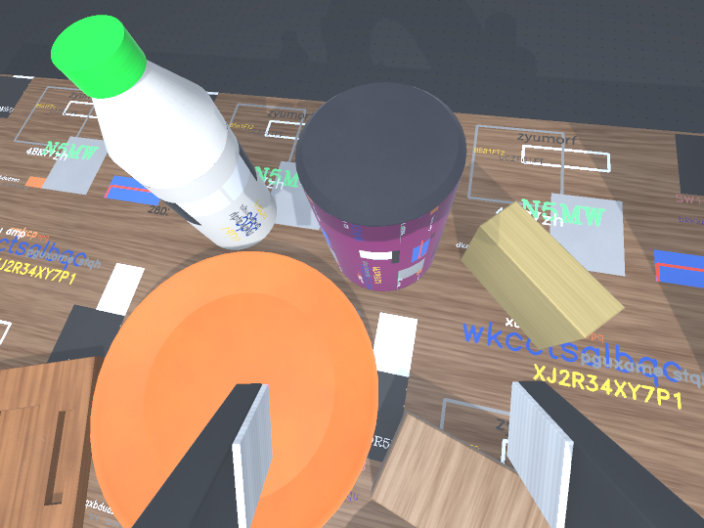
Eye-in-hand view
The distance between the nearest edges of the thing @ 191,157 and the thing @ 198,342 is 0.7 cm.
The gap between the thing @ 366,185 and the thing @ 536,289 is 1.8 cm.
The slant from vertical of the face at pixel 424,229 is 0°.
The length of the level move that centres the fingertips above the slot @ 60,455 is 20.9 cm.
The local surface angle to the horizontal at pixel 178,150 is 61°.
